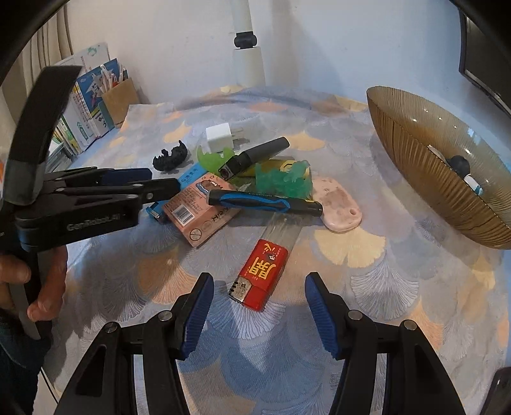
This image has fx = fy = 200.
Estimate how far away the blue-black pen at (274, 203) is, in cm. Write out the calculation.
Real size ≈ 8.6 cm
Edge pixels: (207, 196), (322, 208)
Apparent size = √((322 − 207)² + (208 − 196)²) = 116 px
Distance = focal length × real size ÷ apparent size = 200 × 8.6 ÷ 116 = 14.8 cm
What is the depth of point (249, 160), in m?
0.152
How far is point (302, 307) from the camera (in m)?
0.114
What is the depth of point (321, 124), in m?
0.243
